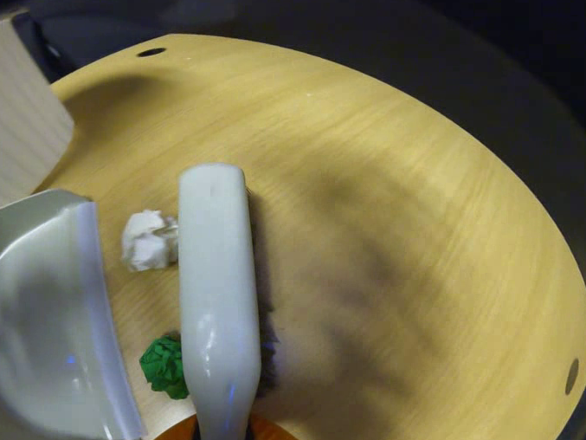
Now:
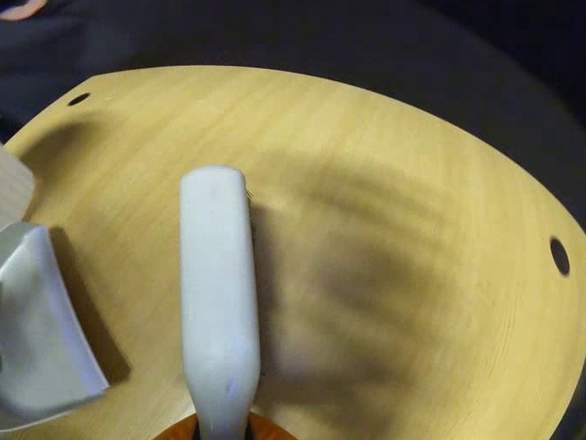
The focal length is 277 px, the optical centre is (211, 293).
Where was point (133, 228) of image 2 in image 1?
hidden
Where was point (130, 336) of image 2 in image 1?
hidden
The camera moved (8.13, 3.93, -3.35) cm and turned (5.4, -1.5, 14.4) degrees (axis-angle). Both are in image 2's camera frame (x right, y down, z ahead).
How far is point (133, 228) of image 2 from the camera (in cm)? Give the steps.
Same point in image 1: hidden, so can't triangulate
Depth by eye ≈ 20.6 cm
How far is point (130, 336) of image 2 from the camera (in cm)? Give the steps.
Same point in image 1: hidden, so can't triangulate
Depth by eye ≈ 18.5 cm
